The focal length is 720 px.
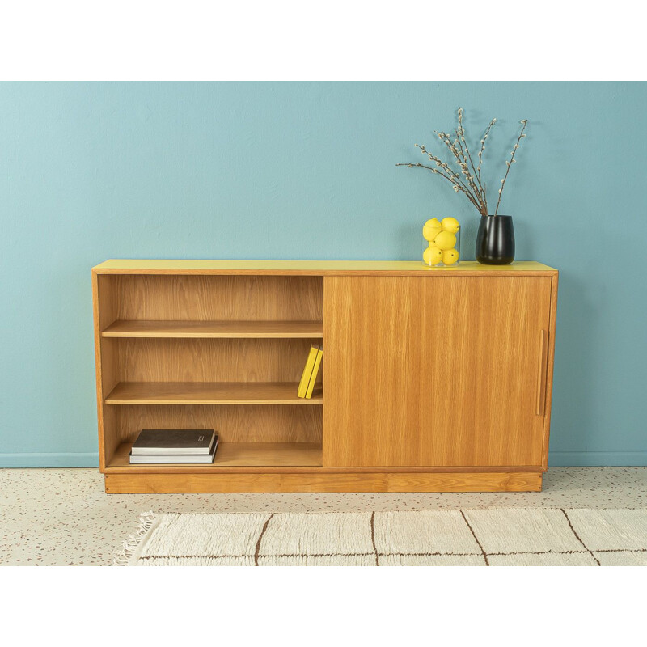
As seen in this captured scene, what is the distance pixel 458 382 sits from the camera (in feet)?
10.7

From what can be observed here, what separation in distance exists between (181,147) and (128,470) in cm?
154

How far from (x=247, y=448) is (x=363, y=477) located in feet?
2.03

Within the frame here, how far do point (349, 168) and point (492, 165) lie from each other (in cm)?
69

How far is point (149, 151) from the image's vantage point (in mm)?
3426

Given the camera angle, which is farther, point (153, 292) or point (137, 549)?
point (153, 292)

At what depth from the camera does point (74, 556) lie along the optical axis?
2766 mm

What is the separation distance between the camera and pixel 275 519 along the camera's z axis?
3.05 metres

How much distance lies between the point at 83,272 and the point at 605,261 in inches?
102

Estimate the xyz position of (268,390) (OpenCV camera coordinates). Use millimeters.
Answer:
(-269, 324, 3482)

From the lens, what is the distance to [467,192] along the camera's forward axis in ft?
11.4

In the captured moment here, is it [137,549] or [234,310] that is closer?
[137,549]

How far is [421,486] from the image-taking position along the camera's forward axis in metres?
3.38

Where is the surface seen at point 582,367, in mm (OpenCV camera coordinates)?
(1325, 225, 3670)

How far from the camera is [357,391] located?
10.7 feet

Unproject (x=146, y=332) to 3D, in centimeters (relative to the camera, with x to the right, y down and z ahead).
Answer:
(-79, 4, 321)

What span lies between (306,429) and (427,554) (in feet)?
3.50

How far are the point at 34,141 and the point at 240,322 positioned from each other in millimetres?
1290

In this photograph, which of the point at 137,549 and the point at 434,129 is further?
the point at 434,129

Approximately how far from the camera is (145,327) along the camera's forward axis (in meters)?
3.34

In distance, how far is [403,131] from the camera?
3434mm
